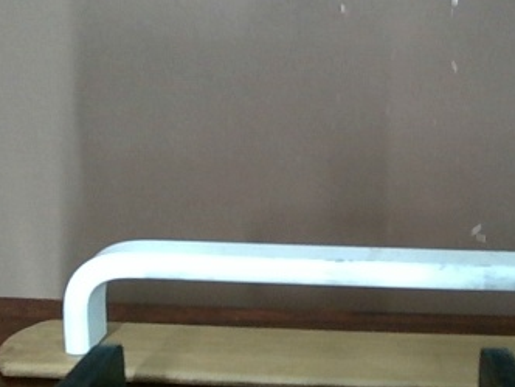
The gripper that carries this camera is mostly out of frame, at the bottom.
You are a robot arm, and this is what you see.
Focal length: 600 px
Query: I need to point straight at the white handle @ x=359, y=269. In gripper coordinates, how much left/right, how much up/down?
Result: right: 17 mm, up: 21 mm
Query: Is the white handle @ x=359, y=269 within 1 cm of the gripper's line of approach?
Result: no
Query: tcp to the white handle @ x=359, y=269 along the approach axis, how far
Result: 36 mm
